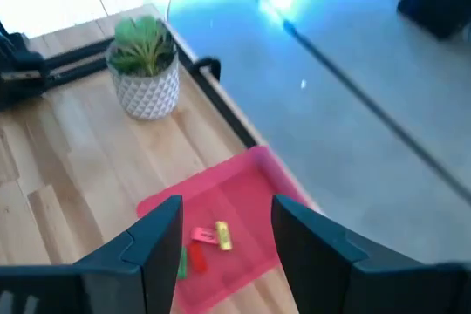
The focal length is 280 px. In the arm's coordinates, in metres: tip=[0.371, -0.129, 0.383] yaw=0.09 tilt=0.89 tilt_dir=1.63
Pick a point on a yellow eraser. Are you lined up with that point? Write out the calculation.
Yellow eraser: pixel (225, 243)
Spot straight below the gripper: (201, 295)
Gap right in the picture ≈ 0.038 m
Gap up in the picture ≈ 0.079 m
Picture right, in the arm's axes = (cos(yaw), sin(yaw)) = (cos(0.09), sin(0.09)) = (0.996, 0.090)
Picture up, in the arm's axes = (-sin(yaw), cos(yaw)) = (-0.090, 0.996)
Move = gap right × picture right + gap up × picture up = 0.038 × (0.996, 0.090) + 0.079 × (-0.090, 0.996) = (0.031, 0.082) m
Target = tip + move = (0.371, -0.129) + (0.031, 0.082) = (0.402, -0.047) m
Length of the move = √(0.031² + 0.082²) = 0.088 m
Lined up (within 0.02 m)? 0.088 ≥ 0.02, so no
